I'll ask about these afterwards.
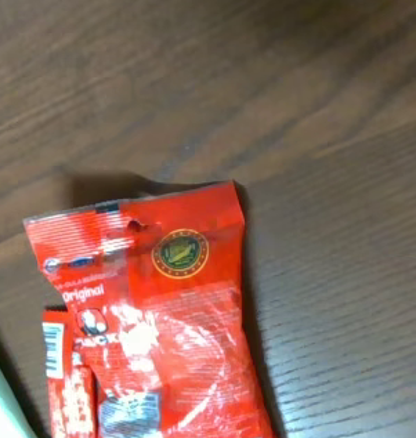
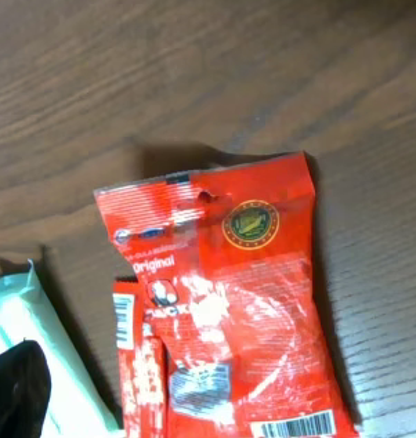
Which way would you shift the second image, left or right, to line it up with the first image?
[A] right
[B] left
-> [B]
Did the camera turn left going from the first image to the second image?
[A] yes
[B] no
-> [A]
